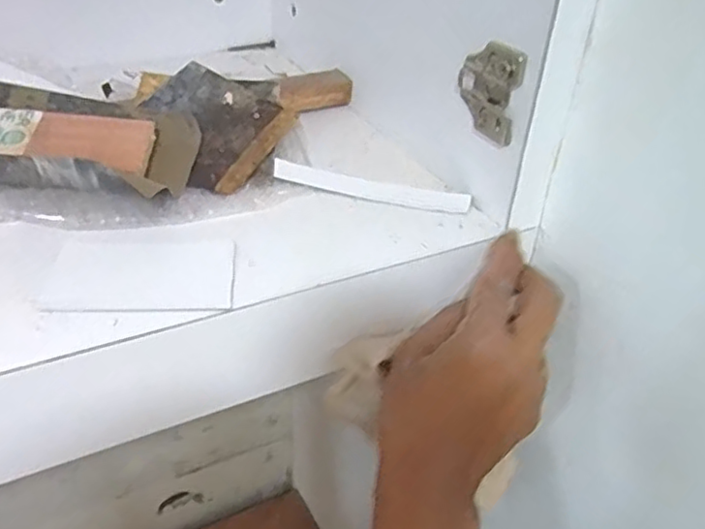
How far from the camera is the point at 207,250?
35.9 cm

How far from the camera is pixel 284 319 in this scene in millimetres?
338

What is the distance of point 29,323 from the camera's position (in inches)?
11.93

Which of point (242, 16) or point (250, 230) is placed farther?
point (242, 16)

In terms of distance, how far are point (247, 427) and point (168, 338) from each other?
70.7 cm

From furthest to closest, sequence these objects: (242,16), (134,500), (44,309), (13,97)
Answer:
(134,500) → (242,16) → (13,97) → (44,309)

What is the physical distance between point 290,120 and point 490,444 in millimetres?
266

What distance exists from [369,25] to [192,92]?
0.24 metres

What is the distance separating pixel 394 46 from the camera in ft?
2.10

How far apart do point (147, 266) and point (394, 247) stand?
0.14 meters

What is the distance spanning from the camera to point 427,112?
623 mm

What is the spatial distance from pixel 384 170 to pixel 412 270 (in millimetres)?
112

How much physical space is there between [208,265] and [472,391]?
0.506 ft

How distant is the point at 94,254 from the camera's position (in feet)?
1.15

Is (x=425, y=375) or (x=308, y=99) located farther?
(x=308, y=99)

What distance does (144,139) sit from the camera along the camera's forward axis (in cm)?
39.1

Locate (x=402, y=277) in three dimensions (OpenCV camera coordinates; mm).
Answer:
(28, 7, 365)

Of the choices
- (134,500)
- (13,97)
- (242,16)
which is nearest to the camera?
(13,97)

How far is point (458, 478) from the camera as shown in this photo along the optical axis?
13.09 inches

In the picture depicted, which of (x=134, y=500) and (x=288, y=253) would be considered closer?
(x=288, y=253)

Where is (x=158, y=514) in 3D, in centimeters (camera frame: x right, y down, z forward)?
(-30.5, 39.3, 100.9)

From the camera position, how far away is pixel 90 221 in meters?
0.36

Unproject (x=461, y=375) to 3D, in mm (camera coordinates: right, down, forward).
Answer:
(56, 57, 331)
